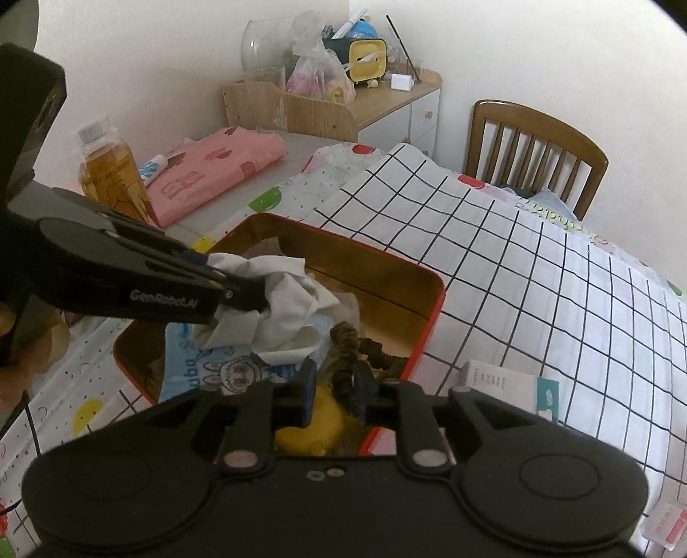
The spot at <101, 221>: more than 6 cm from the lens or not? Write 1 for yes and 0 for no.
1
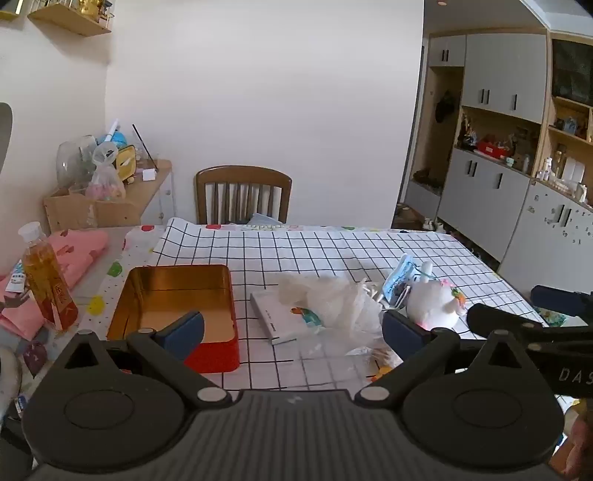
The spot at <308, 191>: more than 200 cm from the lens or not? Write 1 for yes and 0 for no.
0
